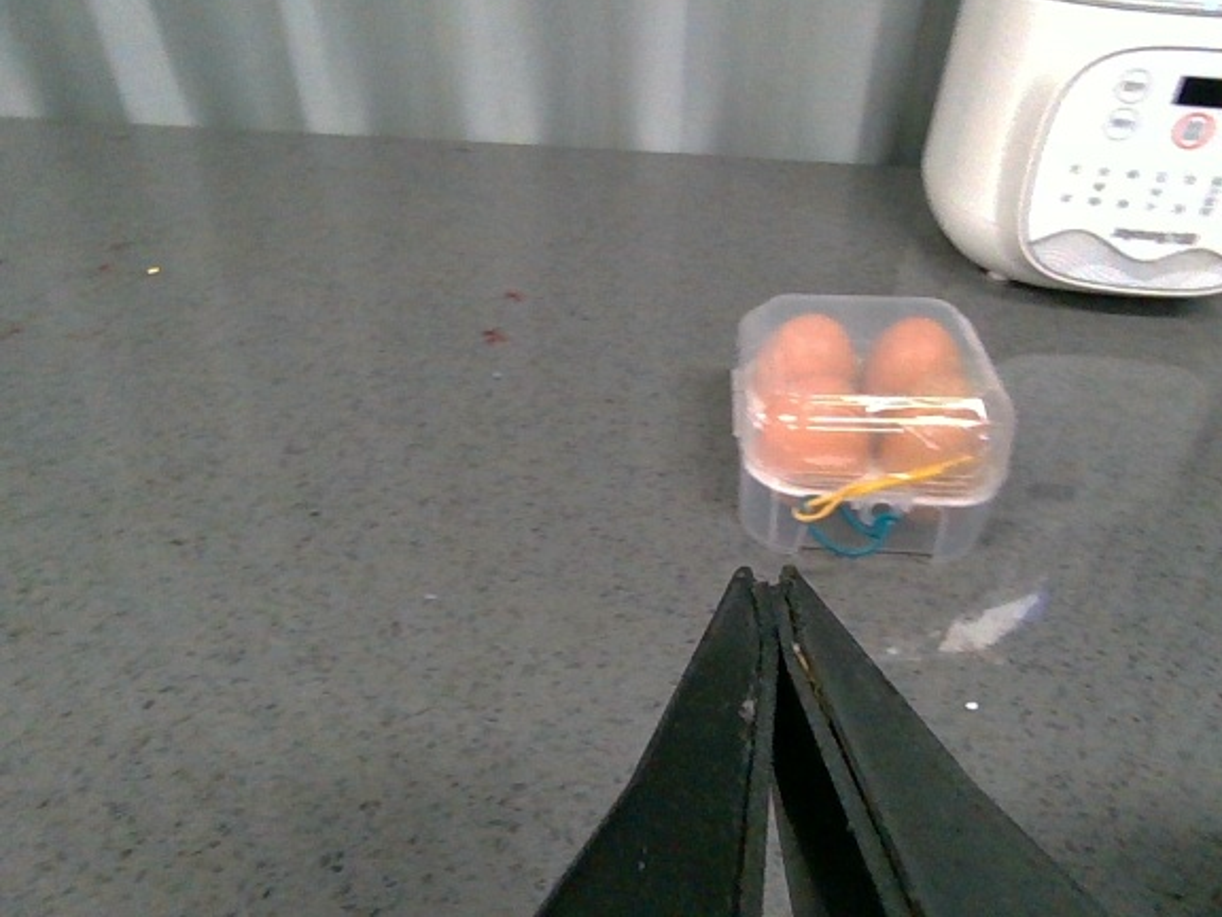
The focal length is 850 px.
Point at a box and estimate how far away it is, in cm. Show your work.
Location: (875, 408)
Opposite edges: (736, 422), (1013, 429)
Apparent size = √((1013 - 736)² + (429 - 422)²) = 277 px
Physical size ≈ 9.9 cm
Distance = focal length · physical size / apparent size = 850 · 9.9 / 277 = 30.4 cm
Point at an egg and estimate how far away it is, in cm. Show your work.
Location: (809, 349)
Opposite edges: (758, 358), (851, 345)
Apparent size = √((851 - 758)² + (358 - 345)²) = 94 px
Physical size ≈ 3.9 cm
Distance = focal length · physical size / apparent size = 850 · 3.9 / 94 = 35.3 cm
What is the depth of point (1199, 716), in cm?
27.1
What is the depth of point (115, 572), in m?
0.298
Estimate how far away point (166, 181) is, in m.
0.619
